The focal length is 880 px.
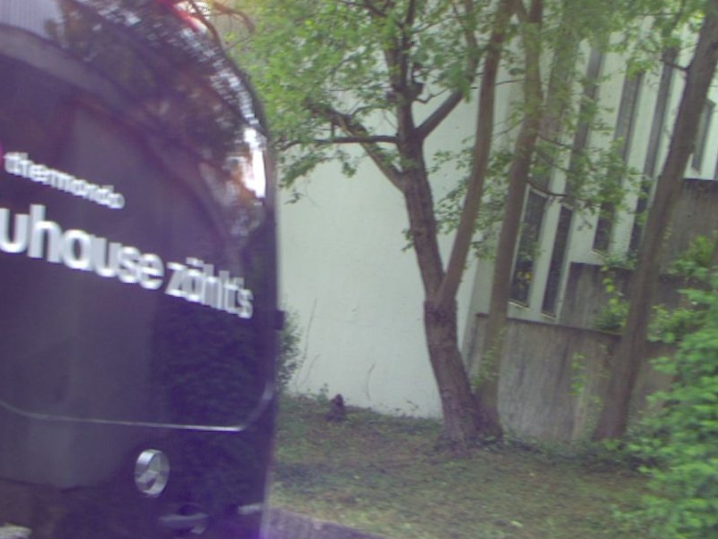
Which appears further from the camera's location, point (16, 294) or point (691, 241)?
point (691, 241)

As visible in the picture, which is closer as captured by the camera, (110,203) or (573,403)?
(110,203)

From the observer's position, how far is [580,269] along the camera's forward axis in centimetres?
1205

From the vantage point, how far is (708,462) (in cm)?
579

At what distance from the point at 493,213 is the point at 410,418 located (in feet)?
8.20

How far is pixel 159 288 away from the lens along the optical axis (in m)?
2.37

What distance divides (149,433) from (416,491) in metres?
5.12

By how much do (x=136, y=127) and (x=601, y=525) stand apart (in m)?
5.64

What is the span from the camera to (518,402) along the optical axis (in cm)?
1049

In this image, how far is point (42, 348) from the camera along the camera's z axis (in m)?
2.02

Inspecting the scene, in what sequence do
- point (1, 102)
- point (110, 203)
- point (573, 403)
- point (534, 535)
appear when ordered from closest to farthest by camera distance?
point (1, 102) < point (110, 203) < point (534, 535) < point (573, 403)

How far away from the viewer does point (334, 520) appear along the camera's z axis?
6.48 m

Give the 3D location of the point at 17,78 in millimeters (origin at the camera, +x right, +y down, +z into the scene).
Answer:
(-766, -415, 1952)

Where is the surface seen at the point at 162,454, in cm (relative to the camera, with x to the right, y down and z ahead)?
(-54, 49, 237)

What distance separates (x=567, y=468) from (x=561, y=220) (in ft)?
14.4

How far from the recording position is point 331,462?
26.0 ft

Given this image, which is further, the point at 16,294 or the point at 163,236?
the point at 163,236

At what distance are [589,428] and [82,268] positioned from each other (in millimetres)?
8174

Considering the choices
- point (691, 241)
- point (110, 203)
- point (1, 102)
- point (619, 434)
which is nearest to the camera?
point (1, 102)

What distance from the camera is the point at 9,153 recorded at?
6.29 ft

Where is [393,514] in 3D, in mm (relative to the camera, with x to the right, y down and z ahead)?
(270, 1792, 6686)

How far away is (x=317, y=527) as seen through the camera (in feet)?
20.6

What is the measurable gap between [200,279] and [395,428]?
7.38 m
